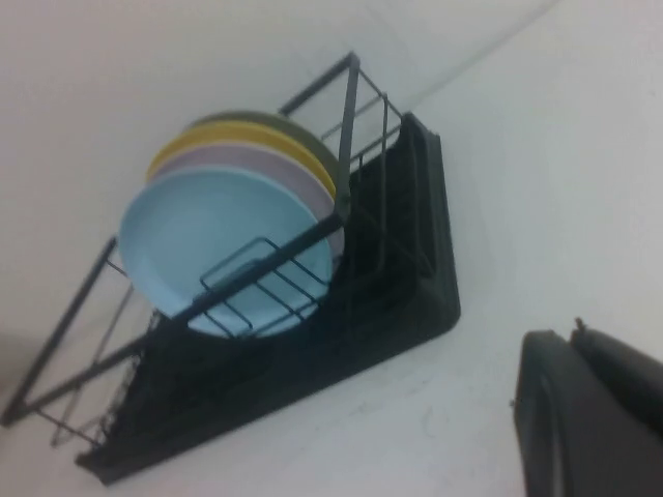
Query: how far away is the spot at pixel [563, 100] from the camera in this shot
No need to be exact.
Result: approximately 56 centimeters
Query: What distance is there between the spot at pixel [379, 312] and the spot at pixel [563, 100]? No need to be exact.
Result: approximately 26 centimeters
Query: what depth is the spot at pixel [275, 432] at
No need to be exact.
Result: approximately 52 centimeters
Query: Please report the distance between the lens and the spot at pixel [150, 479]. No need to be exact.
Result: approximately 62 centimeters
Query: Judging from the image, how far is the spot at pixel [27, 130] from the spot at pixel [275, 432]? No need to be exact.
Result: approximately 52 centimeters
Query: Which object lies further away from the lens, the spot at pixel [485, 437] or the spot at pixel [379, 312]?
Result: the spot at pixel [379, 312]
